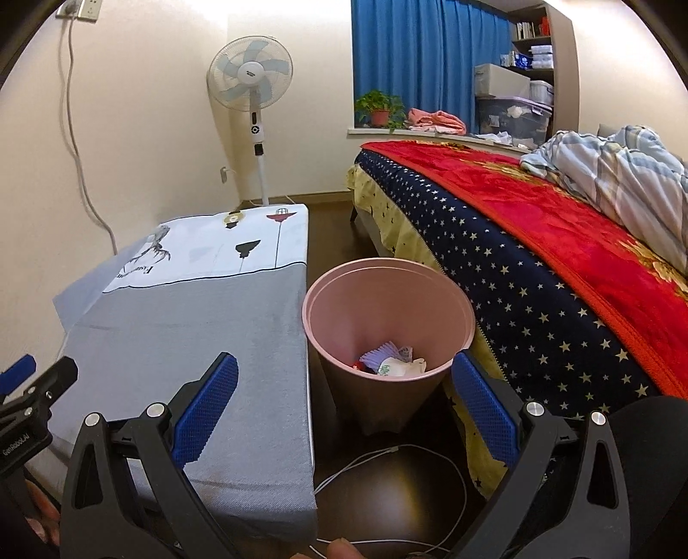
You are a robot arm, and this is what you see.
[request] Does the spot at pixel <536, 132> fall at a range of less than 0.7 meters from the camera? Write 1 for yes and 0 for no.
[reply] 0
[request] what is distance of the spot at pixel <505, 331> to the camera
Answer in a sentence.
[reply] The camera is 0.273 meters from the spot at pixel <505, 331>.
[request] Depth of the spot at pixel <311, 469> from the viewer? Answer in a sentence.
[reply] Its depth is about 0.184 meters.
[request] How much distance separates the camera from the spot at pixel <356, 128>? Tell me briefly.
[reply] Around 1.479 meters.
[request] Determine whether the spot at pixel <525, 133> is positioned at a distance of less than 2.7 meters from the camera. Write 1 for yes and 0 for no.
[reply] 1
